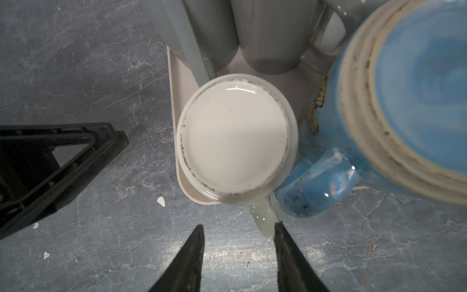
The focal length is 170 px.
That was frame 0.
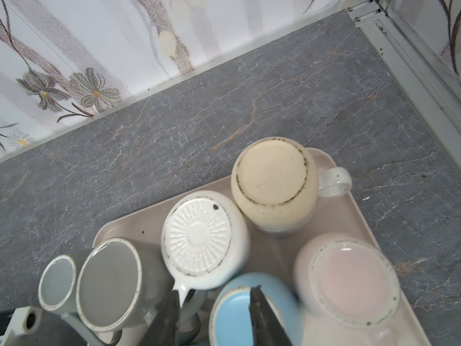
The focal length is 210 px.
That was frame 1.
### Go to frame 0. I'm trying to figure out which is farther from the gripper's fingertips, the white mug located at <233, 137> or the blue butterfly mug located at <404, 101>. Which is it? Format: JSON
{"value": "blue butterfly mug"}

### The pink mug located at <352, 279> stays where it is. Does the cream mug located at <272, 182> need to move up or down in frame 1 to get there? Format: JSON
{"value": "down"}

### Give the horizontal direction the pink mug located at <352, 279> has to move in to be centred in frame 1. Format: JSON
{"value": "left"}

